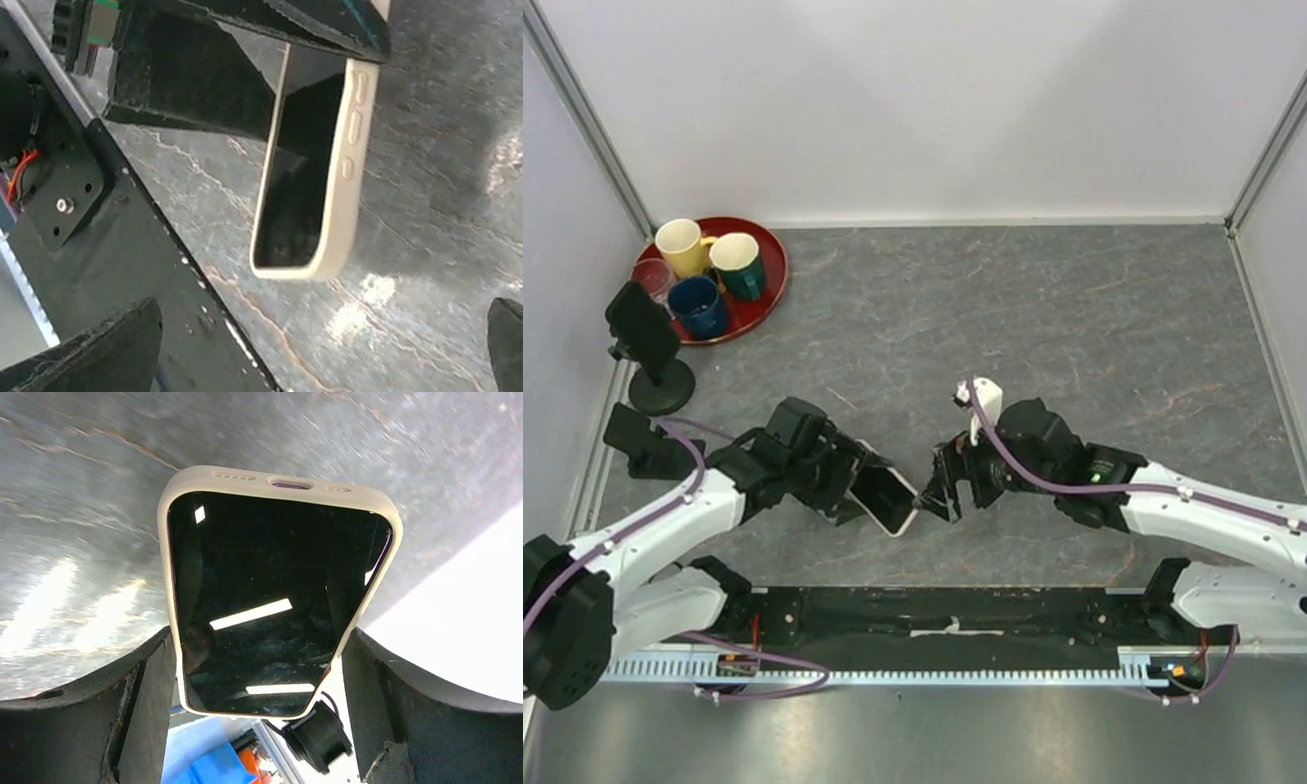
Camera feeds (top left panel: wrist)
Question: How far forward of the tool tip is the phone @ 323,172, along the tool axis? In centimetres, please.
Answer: 6.0 cm

